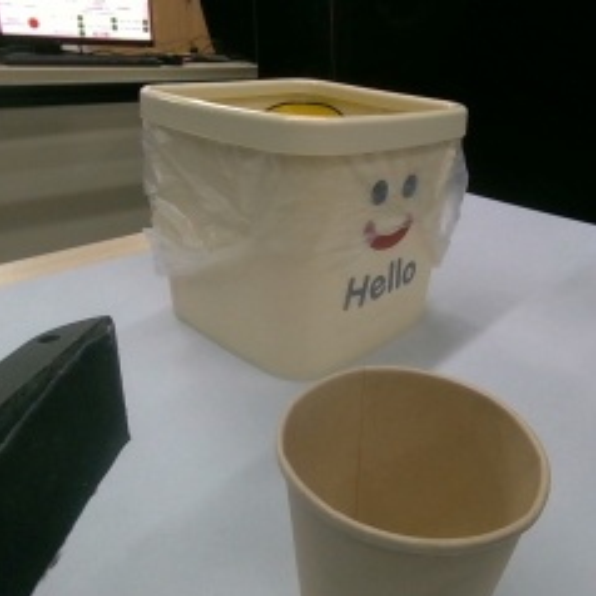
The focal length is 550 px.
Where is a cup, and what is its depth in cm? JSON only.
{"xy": [414, 462], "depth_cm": 19.1}
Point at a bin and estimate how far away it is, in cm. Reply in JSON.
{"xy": [306, 174], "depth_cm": 25.3}
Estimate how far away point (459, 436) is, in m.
0.180
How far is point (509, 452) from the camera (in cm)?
16.2
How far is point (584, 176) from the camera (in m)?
1.154
